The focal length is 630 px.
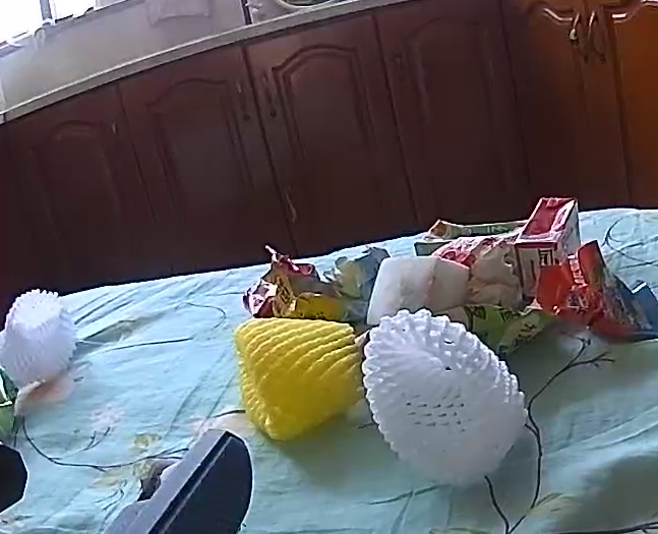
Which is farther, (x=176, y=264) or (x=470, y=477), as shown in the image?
(x=176, y=264)

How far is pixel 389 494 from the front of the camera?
0.965 feet

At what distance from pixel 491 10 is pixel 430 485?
158.9 centimetres

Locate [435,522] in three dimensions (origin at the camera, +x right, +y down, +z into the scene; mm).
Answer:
(43, 116, 265)

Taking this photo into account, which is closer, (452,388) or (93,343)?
(452,388)

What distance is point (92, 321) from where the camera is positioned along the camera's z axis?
2.167ft

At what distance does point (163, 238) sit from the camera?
168.6 cm

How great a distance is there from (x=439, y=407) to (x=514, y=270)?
0.19 m

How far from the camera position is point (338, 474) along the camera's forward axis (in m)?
0.32

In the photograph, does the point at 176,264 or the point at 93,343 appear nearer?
the point at 93,343

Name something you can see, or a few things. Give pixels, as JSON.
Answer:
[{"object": "yellow foam net", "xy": [292, 381]}, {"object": "white foam net", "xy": [439, 392]}]

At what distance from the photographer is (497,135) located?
67.35 inches

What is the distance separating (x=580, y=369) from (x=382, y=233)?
4.710 ft

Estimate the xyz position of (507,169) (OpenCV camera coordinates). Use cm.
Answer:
(51.3, -28.5, 174.7)

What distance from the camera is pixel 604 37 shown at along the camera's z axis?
45.08 inches

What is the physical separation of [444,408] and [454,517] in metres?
0.05

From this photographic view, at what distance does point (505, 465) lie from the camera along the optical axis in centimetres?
28.3

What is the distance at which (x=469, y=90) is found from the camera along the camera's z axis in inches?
65.42
